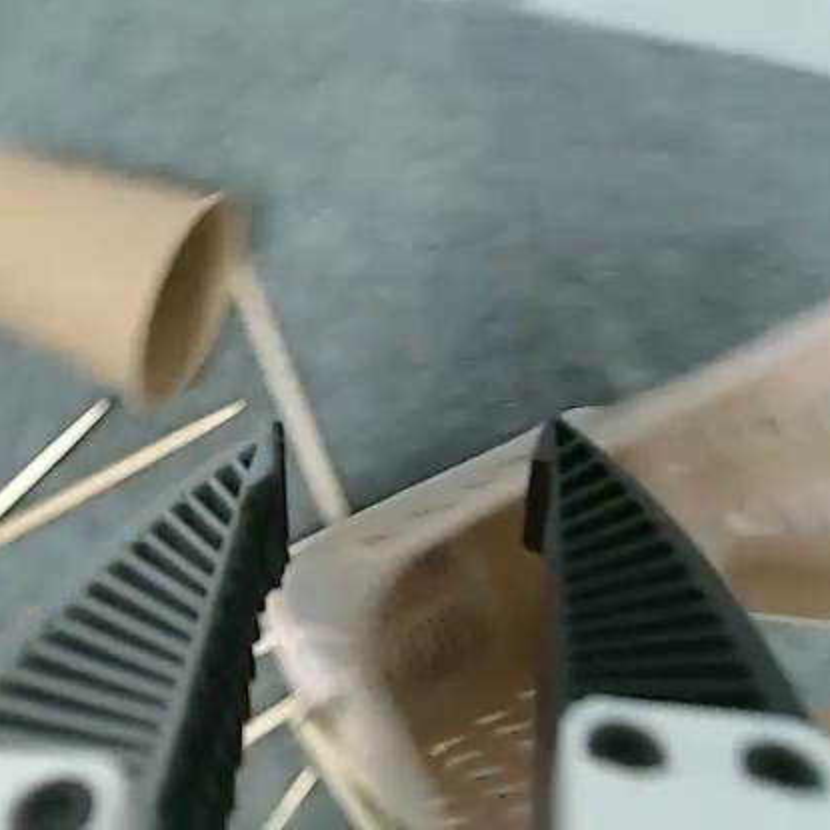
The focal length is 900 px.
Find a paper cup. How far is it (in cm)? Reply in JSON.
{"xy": [71, 261], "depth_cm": 26.8}
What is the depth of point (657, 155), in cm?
35.8
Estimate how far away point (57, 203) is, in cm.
27.6
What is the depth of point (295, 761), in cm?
28.3
